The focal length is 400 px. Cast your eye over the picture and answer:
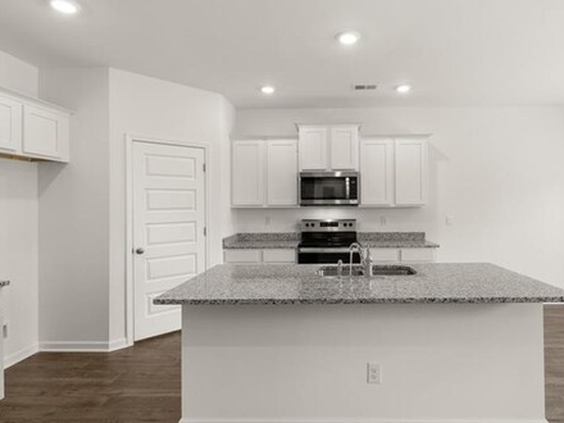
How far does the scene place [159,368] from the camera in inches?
141

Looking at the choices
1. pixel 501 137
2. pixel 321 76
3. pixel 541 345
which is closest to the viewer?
pixel 541 345

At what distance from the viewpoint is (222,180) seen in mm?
5082

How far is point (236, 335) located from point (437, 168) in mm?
3938

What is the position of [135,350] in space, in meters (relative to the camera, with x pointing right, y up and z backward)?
(-1.38, -1.33, -4.05)

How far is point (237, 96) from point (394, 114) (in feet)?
6.86

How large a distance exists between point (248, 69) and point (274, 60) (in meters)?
0.38

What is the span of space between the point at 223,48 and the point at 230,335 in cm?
234

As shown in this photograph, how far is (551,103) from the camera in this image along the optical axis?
495cm

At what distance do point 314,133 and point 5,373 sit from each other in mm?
3811

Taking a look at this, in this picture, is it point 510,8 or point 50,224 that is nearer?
point 510,8

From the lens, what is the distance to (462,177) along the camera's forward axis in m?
5.29

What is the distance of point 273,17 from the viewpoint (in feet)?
9.36

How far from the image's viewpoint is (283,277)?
2.72m

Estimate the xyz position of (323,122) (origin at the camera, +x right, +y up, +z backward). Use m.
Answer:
(0.58, 1.21, -5.45)

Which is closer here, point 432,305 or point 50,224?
point 432,305

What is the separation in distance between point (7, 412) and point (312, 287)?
228cm

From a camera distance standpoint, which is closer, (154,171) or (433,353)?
(433,353)

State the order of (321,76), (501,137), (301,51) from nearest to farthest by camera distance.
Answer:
1. (301,51)
2. (321,76)
3. (501,137)

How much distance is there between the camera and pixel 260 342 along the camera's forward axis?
2.48 metres

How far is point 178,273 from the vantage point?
458 cm

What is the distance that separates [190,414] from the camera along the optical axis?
2.53 metres

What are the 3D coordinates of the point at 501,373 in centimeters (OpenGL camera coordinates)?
(132, -97, -231)
